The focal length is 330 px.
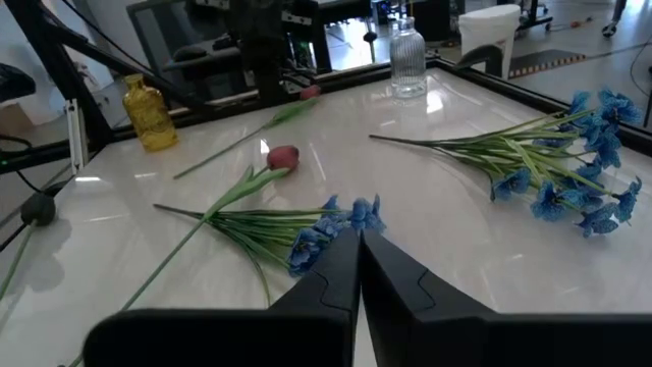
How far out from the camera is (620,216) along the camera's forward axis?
24.7cm

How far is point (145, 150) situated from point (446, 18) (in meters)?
4.934

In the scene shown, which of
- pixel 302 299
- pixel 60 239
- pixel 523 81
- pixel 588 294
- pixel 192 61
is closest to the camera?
pixel 302 299

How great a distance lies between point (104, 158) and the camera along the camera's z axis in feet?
2.025

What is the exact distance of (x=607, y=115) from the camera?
248mm

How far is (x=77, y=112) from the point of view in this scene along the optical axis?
62.3 cm

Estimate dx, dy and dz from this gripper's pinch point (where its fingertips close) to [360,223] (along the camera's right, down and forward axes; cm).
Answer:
(1.5, 1.2, 15.9)

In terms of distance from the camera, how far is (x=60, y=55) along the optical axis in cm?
58.9

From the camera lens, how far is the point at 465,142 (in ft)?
1.266

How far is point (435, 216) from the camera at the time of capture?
1.028ft

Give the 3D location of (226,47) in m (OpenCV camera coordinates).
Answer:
(-0.366, -0.497, 1.188)

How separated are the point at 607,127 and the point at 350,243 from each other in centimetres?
26.4

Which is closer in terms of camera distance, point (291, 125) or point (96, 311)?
point (96, 311)

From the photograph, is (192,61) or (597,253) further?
(192,61)

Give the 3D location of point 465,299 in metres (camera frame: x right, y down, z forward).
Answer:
(0.026, 0.022, 0.063)

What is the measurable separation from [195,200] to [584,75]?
3.334m

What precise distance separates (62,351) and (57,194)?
356mm

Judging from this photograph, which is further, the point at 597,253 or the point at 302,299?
the point at 597,253

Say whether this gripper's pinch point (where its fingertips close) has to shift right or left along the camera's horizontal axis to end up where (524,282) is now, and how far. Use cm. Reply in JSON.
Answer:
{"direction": "right", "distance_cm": 13.0}

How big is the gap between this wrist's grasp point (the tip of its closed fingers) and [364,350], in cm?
13.8

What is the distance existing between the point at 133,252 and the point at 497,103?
0.530m

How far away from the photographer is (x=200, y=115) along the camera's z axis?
2.274 feet

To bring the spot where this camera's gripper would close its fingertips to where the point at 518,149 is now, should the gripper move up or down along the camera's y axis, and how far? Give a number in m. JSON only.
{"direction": "up", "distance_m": 0.054}

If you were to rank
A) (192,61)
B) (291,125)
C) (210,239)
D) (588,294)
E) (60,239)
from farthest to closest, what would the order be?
(192,61), (291,125), (60,239), (210,239), (588,294)

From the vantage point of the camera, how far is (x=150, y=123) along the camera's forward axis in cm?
57.4

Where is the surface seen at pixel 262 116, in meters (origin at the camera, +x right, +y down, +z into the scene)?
(-0.132, -0.137, 0.661)

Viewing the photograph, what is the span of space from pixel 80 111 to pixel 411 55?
0.627 metres
